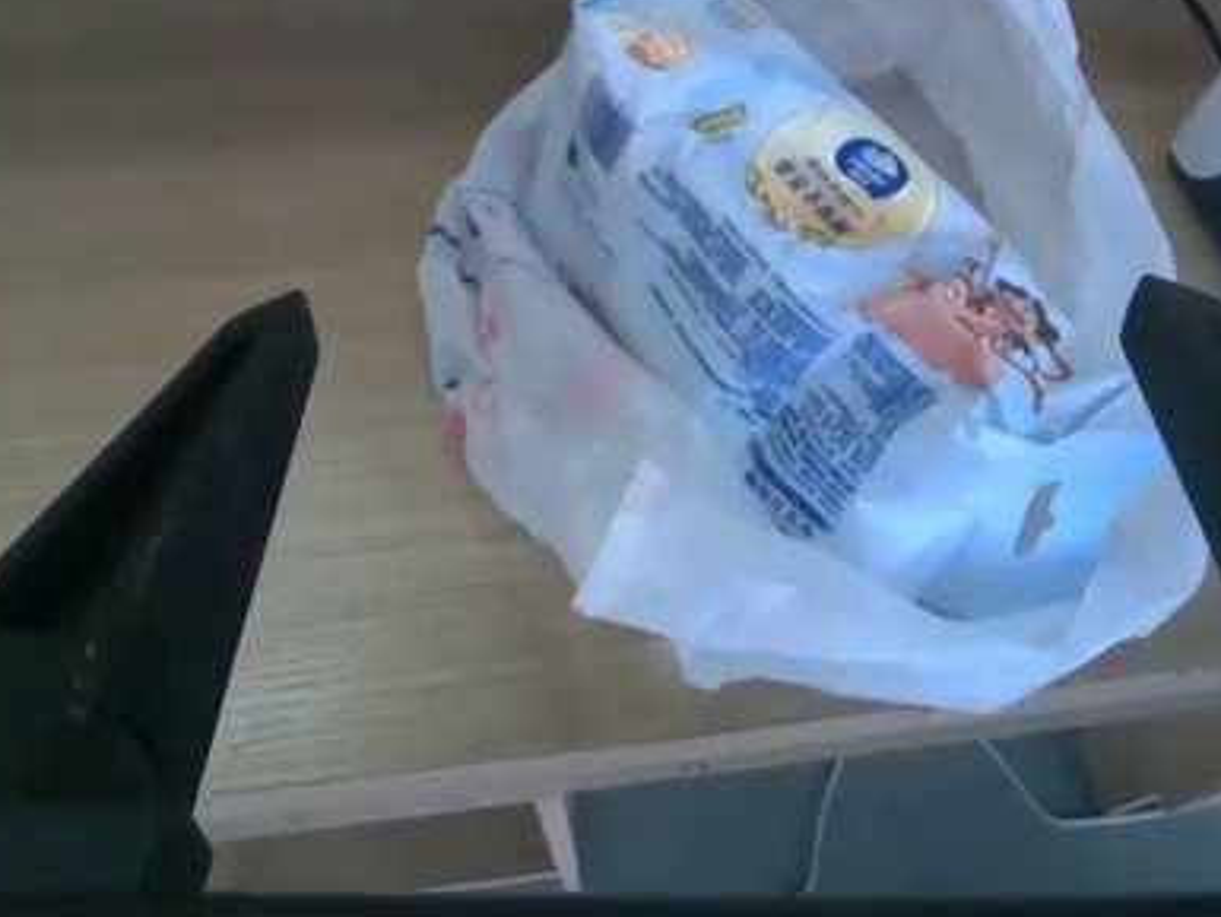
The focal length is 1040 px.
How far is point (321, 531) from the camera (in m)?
0.34
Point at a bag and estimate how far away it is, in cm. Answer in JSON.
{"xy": [848, 493], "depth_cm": 28.4}
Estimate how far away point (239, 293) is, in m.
0.39
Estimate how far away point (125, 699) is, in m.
0.08
